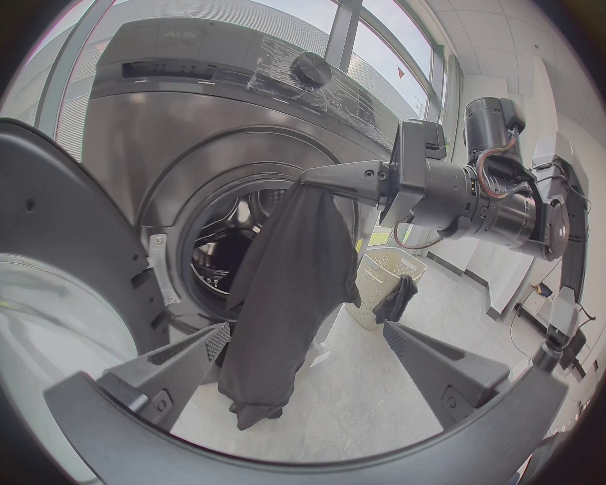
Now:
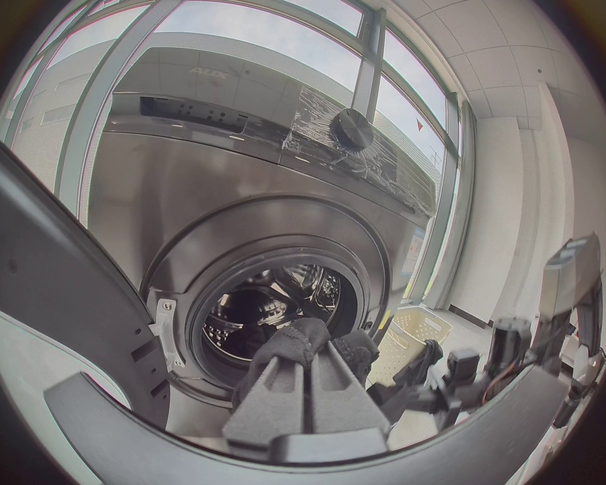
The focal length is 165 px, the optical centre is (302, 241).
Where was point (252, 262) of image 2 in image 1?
[229, 188]
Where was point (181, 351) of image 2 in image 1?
[175, 284]
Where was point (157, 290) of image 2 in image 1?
[148, 226]
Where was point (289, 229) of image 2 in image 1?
[259, 157]
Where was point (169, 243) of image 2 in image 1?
[154, 184]
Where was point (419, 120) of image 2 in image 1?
[401, 68]
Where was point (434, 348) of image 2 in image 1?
[408, 281]
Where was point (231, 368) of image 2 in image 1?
[222, 302]
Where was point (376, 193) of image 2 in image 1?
[338, 126]
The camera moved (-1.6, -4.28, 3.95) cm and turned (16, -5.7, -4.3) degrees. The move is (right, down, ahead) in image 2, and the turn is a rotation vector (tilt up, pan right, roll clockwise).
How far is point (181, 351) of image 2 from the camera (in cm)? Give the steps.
Match in image 1: (175, 284)
Lens distortion: too large to triangulate
Depth ~ 18.1 cm
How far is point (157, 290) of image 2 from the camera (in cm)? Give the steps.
Match in image 1: (148, 226)
Lens distortion: too large to triangulate
Depth ~ 15.6 cm
